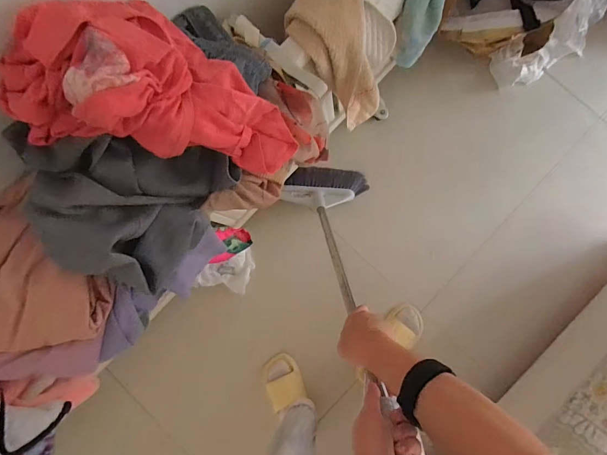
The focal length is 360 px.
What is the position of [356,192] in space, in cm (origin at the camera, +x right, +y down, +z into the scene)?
(15.7, -10.4, 103.5)

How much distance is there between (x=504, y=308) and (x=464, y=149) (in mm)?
475

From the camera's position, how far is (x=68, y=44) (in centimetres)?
37.5

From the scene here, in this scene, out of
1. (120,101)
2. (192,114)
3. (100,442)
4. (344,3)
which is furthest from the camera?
(100,442)

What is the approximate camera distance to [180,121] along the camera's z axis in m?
0.441

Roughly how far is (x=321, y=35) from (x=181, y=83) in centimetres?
24.9

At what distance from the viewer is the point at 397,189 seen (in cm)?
106.8

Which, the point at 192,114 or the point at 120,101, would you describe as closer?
the point at 120,101

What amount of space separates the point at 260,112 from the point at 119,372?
0.959 m

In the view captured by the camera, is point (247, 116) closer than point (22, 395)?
Yes

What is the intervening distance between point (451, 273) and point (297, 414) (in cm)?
57.7

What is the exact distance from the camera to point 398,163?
1060 millimetres

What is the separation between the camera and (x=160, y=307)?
1130mm

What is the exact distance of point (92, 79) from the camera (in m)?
0.366

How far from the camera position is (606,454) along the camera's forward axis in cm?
58.5

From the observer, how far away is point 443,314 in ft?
3.323

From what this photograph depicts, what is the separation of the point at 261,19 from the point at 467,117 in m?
0.680

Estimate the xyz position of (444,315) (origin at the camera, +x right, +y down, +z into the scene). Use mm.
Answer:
(403, 251, 1011)

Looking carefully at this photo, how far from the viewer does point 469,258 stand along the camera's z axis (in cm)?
104.2

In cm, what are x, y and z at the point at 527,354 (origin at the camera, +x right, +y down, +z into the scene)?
(60.2, 34.0, 94.7)

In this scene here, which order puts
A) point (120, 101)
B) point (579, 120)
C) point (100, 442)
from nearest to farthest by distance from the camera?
point (120, 101)
point (579, 120)
point (100, 442)

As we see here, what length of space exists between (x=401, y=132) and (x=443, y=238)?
338 millimetres

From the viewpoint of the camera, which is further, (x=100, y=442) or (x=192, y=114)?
(x=100, y=442)
